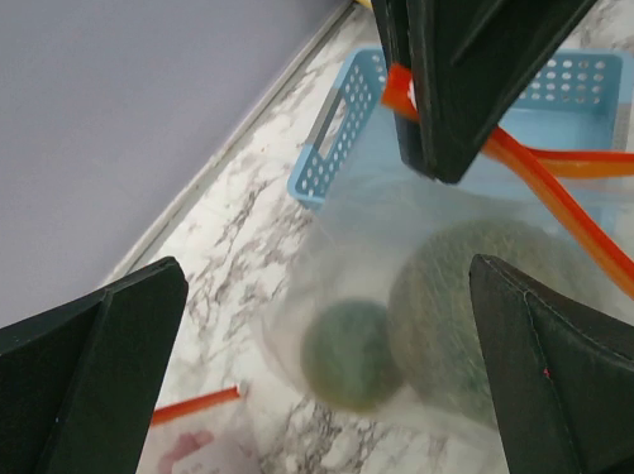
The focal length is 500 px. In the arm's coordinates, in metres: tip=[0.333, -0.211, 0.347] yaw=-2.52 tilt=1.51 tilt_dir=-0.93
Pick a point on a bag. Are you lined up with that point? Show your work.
Bag: pixel (200, 455)
Spot straight below the gripper: (468, 452)
Gap right in the image ≈ -0.186 m
Gap up in the image ≈ -0.006 m
Image right, in the arm's axes = (cos(yaw), sin(yaw)) = (cos(-2.52), sin(-2.52)) = (-0.813, -0.582)
Image up, in the arm's axes = (-sin(yaw), cos(yaw)) = (0.582, -0.813)
Move = gap right * image right + gap up * image up = -0.186 * (-0.813, -0.582) + (-0.006) * (0.582, -0.813) = (0.148, 0.113) m
New position = tip + move = (0.333, -0.211) + (0.148, 0.113) = (0.481, -0.098) m
Distance to move = sqrt(0.148^2 + 0.113^2) = 0.186 m
Lined up (within 0.02 m)? 0.186 >= 0.02, so no
